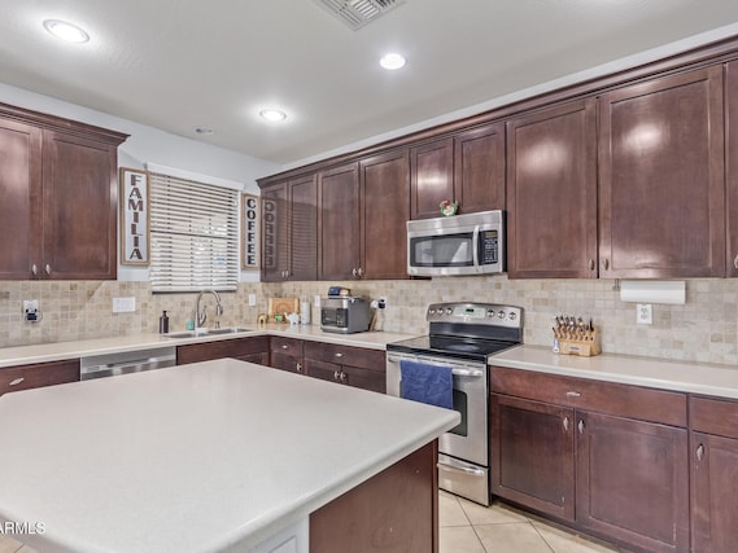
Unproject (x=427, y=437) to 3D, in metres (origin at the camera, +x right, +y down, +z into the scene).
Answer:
(0.17, 0.46, 1.15)

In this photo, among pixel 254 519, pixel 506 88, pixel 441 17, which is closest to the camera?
pixel 254 519

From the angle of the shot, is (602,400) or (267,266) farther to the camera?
(267,266)

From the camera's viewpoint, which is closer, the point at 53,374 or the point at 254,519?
the point at 254,519

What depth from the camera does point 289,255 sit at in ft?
13.7

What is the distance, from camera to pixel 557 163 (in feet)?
8.16

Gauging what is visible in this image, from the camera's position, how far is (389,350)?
2.89 m

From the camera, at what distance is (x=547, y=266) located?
2520 millimetres

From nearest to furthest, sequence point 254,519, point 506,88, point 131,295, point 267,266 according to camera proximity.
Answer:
point 254,519, point 506,88, point 131,295, point 267,266

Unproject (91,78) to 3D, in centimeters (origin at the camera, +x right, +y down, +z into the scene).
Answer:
(-180, -128, 262)

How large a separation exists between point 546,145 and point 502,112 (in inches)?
15.4

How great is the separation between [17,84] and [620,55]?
153 inches

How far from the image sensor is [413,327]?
3.54 meters

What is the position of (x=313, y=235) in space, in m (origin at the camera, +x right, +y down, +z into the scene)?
(-0.54, -0.40, 3.95)

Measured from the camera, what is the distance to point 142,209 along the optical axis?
346 cm

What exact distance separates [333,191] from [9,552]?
3.16 meters

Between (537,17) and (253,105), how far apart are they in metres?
1.99

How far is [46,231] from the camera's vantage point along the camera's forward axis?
2.72 metres

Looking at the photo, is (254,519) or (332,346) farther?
(332,346)

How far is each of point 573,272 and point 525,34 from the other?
4.45 feet

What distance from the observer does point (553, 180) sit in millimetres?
2504

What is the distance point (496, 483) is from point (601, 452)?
0.66 meters

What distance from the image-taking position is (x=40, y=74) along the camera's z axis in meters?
2.59
